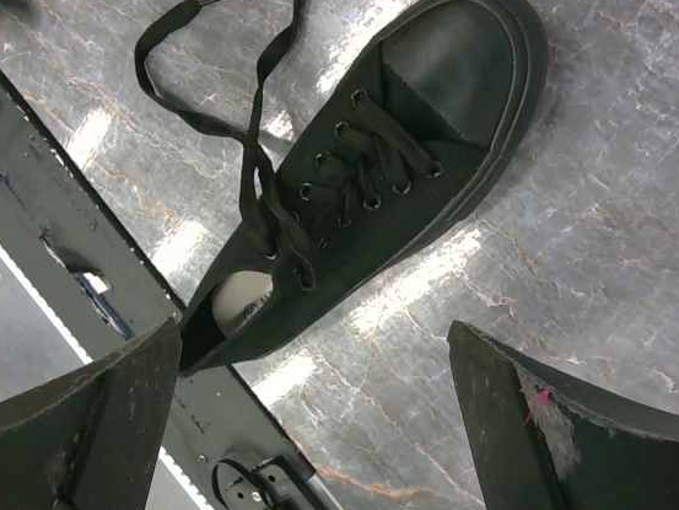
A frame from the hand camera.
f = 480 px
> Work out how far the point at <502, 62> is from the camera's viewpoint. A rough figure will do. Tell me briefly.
Maybe 193 mm.
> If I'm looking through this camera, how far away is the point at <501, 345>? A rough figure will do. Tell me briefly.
Estimated at 122 mm.
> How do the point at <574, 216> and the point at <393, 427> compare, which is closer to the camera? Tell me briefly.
It looks like the point at <574, 216> is nearer.
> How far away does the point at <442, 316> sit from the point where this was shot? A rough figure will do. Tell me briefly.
I'd say 280 mm.
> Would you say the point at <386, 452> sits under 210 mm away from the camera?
No
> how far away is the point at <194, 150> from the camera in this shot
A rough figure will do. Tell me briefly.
Roughly 308 mm.
